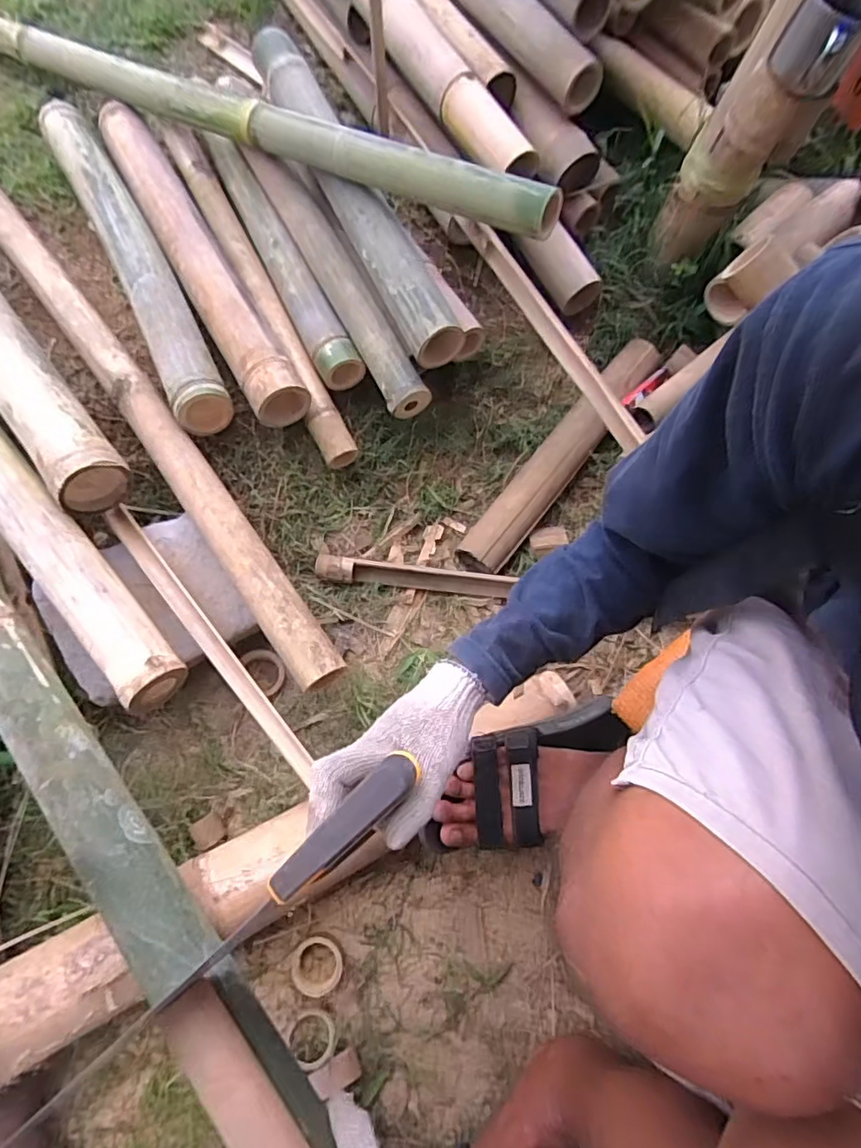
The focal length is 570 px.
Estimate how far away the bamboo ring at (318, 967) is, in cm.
58.6
